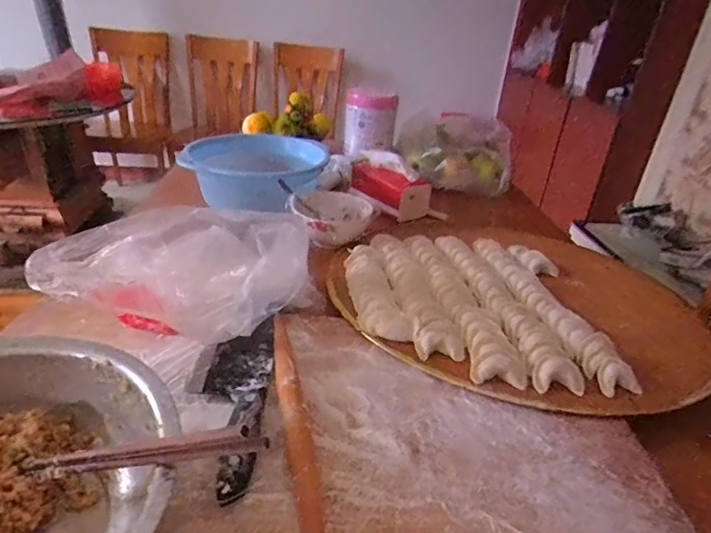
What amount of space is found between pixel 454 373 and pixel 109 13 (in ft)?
8.197

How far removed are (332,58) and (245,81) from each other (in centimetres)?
49.3

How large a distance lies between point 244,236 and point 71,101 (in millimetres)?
1551

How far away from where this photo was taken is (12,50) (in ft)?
6.508

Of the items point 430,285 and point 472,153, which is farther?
point 472,153

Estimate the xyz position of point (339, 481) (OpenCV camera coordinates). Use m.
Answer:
(-0.013, 0.181, 0.398)

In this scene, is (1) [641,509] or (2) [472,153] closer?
(1) [641,509]

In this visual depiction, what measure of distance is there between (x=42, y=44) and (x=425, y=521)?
2.400 m

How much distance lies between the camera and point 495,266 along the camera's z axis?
0.744 meters

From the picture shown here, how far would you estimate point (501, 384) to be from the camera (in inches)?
19.73

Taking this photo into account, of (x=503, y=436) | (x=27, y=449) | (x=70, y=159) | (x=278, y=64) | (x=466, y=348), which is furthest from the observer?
(x=278, y=64)

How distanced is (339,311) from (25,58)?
2.174 meters

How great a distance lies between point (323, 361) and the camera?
0.531 metres

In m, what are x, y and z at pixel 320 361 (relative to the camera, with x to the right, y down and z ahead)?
(-0.039, 0.106, 0.532)

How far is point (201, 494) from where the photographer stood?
1.225 feet

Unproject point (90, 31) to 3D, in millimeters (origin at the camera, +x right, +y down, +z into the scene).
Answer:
(-1264, -1122, 2268)

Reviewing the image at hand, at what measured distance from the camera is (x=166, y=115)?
245.1cm

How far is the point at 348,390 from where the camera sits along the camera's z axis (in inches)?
19.52

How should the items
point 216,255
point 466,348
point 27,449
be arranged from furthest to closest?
point 216,255 > point 466,348 > point 27,449

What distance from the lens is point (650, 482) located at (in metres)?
0.415

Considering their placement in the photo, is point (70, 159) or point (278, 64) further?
point (278, 64)

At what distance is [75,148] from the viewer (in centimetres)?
201.9

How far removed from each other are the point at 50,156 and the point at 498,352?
6.668 ft
